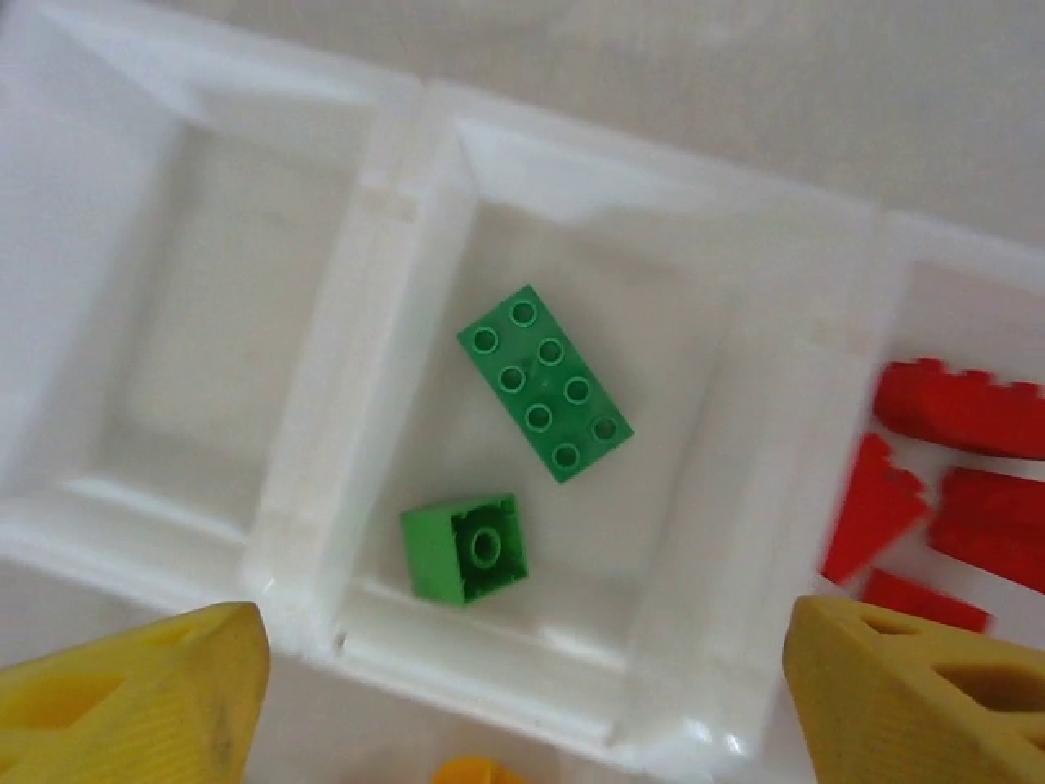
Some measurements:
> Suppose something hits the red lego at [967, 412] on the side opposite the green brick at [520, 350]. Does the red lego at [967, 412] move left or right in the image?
Left
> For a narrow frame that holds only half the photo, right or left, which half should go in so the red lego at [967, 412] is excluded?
Left
